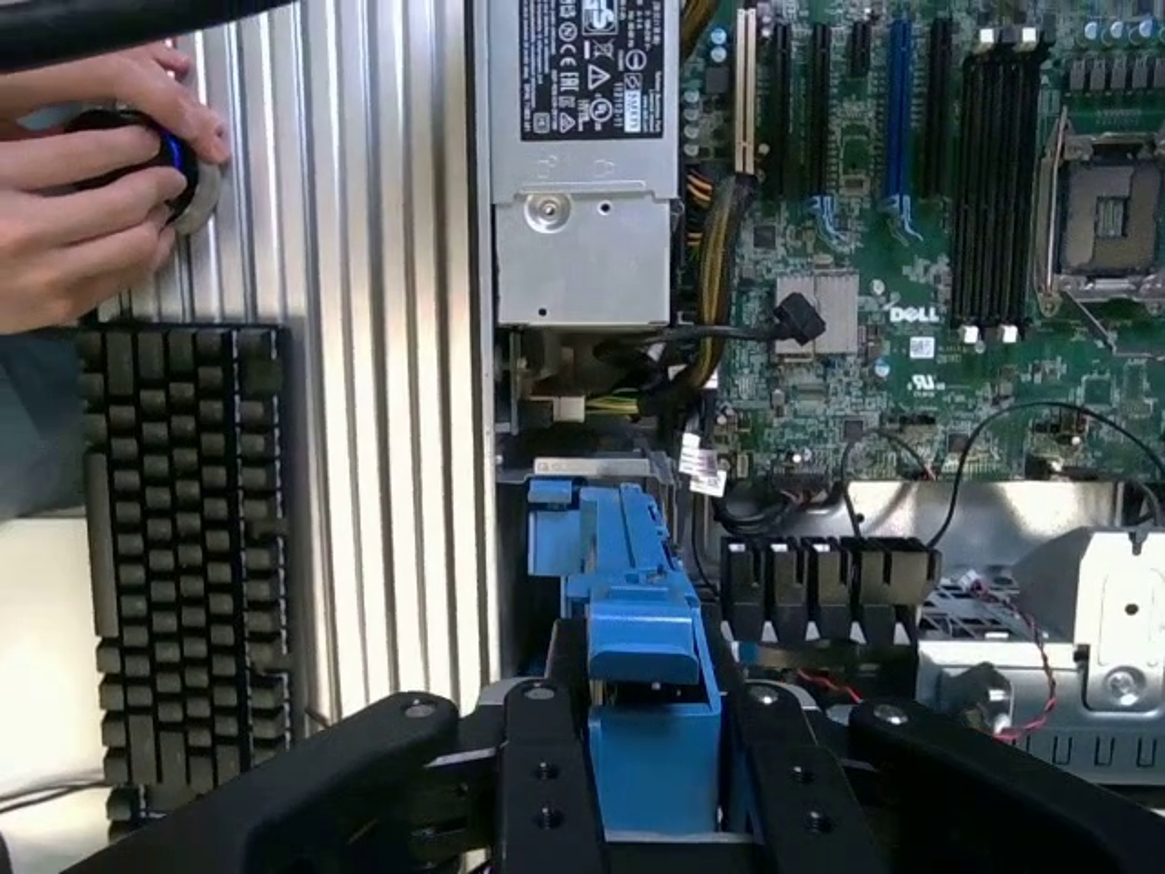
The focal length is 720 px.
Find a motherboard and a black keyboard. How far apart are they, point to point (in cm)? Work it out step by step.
Motherboard: pixel (952, 159), depth ≈ 38.3 cm
Black keyboard: pixel (184, 401), depth ≈ 41.8 cm
Offset across the image ≈ 45.3 cm
Depth offset = 41.8 − 38.3 = 3.5 cm
Distance = √(offset across the image² + depth offset²) = √(45.3² + 3.5²) = 45.4 cm
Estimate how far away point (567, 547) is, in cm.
28.4
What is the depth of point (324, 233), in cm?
43.2
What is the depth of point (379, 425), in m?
0.445
